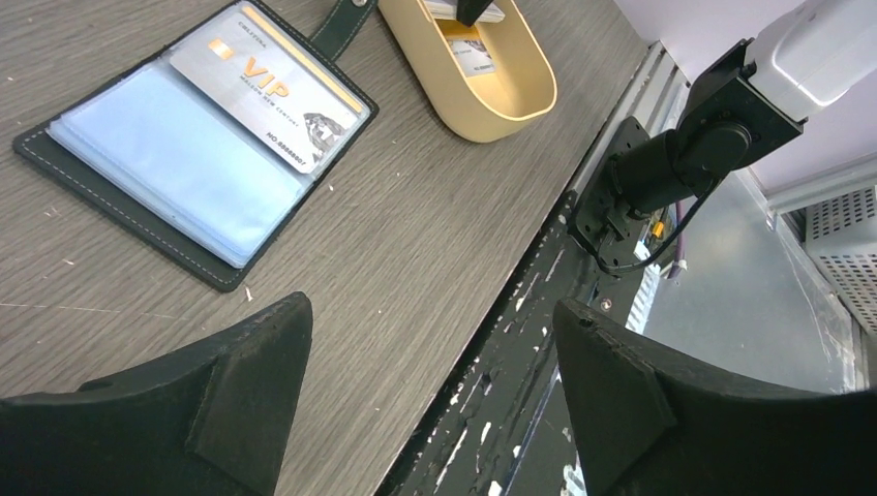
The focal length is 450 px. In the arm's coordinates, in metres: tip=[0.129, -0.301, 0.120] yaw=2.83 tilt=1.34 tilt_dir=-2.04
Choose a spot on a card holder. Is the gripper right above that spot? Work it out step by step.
Card holder: at (197, 155)
Going straight down, the gripper lands at: (320, 355)
Offset right in the image ≈ -0.076 m
Offset up in the image ≈ 0.085 m
Image right, in the arm's axes = (cos(yaw), sin(yaw)) = (cos(2.83), sin(2.83)) = (-0.952, 0.307)
Image up, in the arm's axes = (-sin(yaw), cos(yaw)) = (-0.307, -0.952)
Move = offset right × image right + offset up × image up = -0.076 × (-0.952, 0.307) + 0.085 × (-0.307, -0.952) = (0.046, -0.104) m
Target = tip + move = (0.129, -0.301) + (0.046, -0.104) = (0.175, -0.405) m
Length of the move = √(0.046² + (-0.104)²) = 0.114 m
Lined up (within 0.02 m)? 0.114 ≥ 0.02, so no
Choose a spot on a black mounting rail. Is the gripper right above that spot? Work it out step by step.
Black mounting rail: at (538, 341)
Going straight down, the gripper lands at: (320, 355)
Offset right in the image ≈ 0.157 m
Offset up in the image ≈ 0.025 m
Image right, in the arm's axes = (cos(yaw), sin(yaw)) = (cos(2.83), sin(2.83)) = (-0.952, 0.307)
Image up, in the arm's axes = (-sin(yaw), cos(yaw)) = (-0.307, -0.952)
Move = offset right × image right + offset up × image up = 0.157 × (-0.952, 0.307) + 0.025 × (-0.307, -0.952) = (-0.157, 0.024) m
Target = tip + move = (0.129, -0.301) + (-0.157, 0.024) = (-0.028, -0.277) m
Length of the move = √((-0.157)² + 0.024²) = 0.159 m
Lined up (within 0.02 m)? 0.159 ≥ 0.02, so no
